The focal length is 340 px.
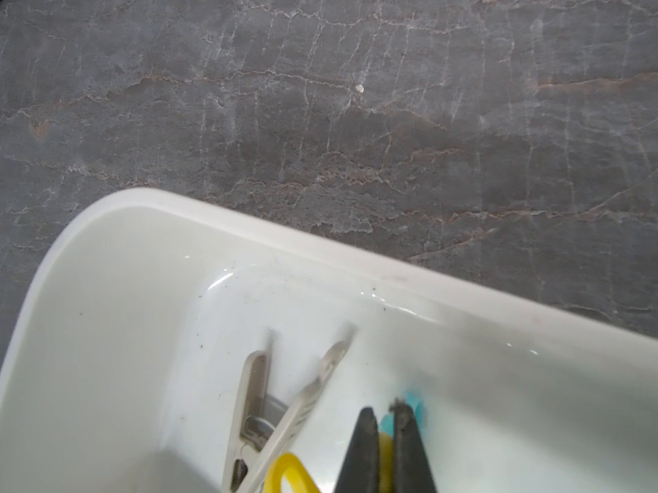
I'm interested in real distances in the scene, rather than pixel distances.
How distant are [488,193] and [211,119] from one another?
0.151 meters

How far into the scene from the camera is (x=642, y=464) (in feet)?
0.304

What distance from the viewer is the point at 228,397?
0.167 meters

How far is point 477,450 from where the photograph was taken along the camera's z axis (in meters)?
0.115

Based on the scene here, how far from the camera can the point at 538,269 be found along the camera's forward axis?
4.49 inches

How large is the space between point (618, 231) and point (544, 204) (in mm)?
25

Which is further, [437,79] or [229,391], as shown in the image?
[229,391]

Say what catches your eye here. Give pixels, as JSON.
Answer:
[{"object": "teal plastic clothespin", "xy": [416, 406]}]

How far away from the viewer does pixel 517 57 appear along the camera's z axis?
12.6 centimetres

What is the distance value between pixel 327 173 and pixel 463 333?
8.7 cm

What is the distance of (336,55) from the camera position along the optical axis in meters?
0.165

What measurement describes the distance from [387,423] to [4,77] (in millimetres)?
371

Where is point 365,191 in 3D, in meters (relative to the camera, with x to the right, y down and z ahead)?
(0.017, -0.023, 0.149)

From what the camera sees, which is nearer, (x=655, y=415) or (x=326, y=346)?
(x=655, y=415)

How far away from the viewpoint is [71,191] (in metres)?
0.247

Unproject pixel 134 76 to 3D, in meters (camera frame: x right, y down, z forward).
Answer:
(-0.119, -0.100, 0.233)

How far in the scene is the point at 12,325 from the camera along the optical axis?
257mm

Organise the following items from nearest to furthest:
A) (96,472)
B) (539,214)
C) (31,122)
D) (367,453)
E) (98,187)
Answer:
1. (367,453)
2. (539,214)
3. (96,472)
4. (98,187)
5. (31,122)
